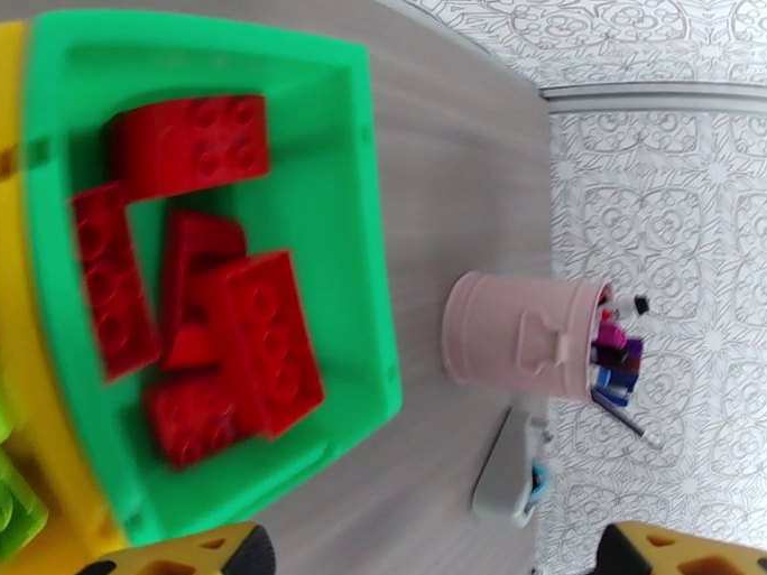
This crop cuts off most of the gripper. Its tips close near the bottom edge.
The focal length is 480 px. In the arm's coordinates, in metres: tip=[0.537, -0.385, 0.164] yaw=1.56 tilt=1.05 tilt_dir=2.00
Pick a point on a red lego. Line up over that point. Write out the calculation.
Red lego: pixel (174, 147)
Spot straight below the gripper: (154, 438)
Error right in the image: about -0.002 m
Error up in the image: about 0.104 m
Image right, in the arm's axes = (cos(yaw), sin(yaw)) = (cos(1.56), sin(1.56)) = (0.011, 1.000)
Image up, in the arm's axes = (-sin(yaw), cos(yaw)) = (-1.000, 0.011)
Move = error right * image right + error up * image up = -0.002 * (0.011, 1.000) + 0.104 * (-1.000, 0.011) = (-0.104, -0.001) m
Goal = tip + move = (0.537, -0.385) + (-0.104, -0.001) = (0.433, -0.386) m
Distance to move = sqrt((-0.104)^2 + (-0.001)^2) = 0.104 m
Lined up already (within 0.02 m)? 0.104 >= 0.02, so no
